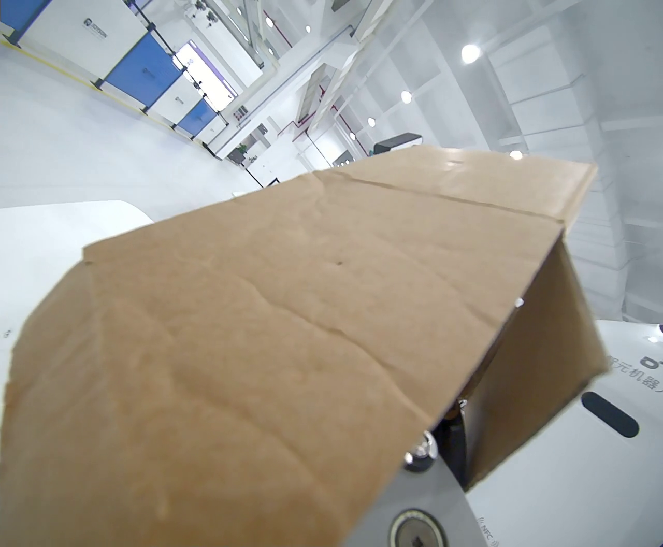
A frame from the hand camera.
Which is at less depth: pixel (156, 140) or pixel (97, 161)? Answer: pixel (97, 161)
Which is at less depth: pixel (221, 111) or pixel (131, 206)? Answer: pixel (131, 206)
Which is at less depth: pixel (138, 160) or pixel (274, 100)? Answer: pixel (138, 160)
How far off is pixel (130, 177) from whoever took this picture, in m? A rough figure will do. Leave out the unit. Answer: 2.3
